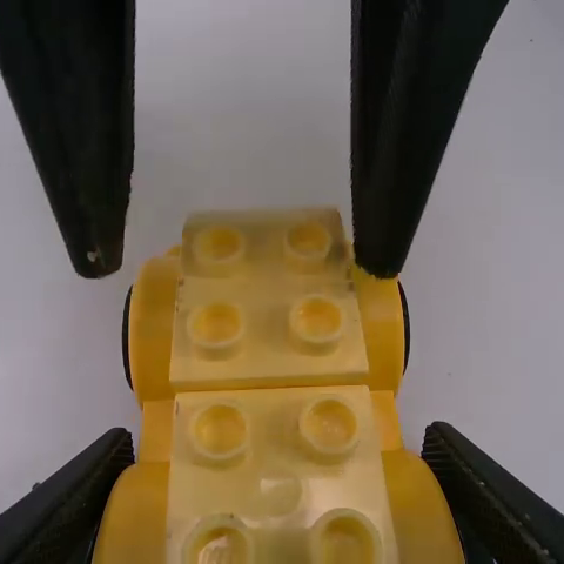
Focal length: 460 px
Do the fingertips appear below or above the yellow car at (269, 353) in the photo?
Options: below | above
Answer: below
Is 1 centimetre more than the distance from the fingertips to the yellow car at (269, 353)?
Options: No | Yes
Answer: No
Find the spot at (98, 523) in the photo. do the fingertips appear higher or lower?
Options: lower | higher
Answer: higher
